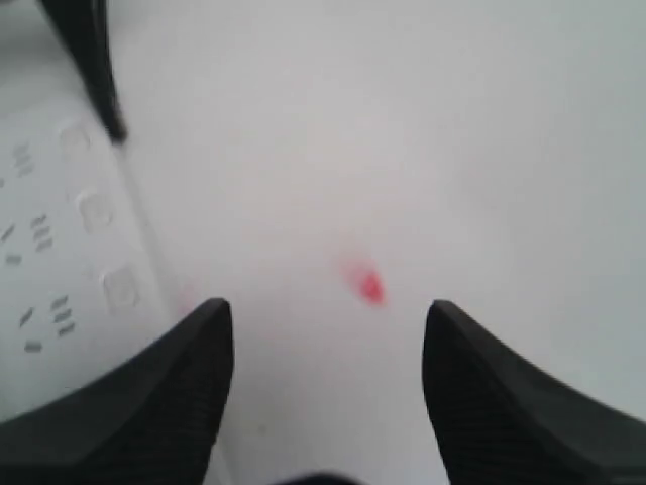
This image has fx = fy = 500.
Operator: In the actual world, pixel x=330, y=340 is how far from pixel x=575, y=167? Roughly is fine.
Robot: Roughly 16 cm in a straight line.
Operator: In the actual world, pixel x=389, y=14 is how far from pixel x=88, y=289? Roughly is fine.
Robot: Roughly 23 cm in a straight line.
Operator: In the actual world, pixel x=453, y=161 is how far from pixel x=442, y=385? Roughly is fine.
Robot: Roughly 19 cm in a straight line.
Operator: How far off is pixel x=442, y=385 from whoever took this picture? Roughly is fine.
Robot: Approximately 10 cm.
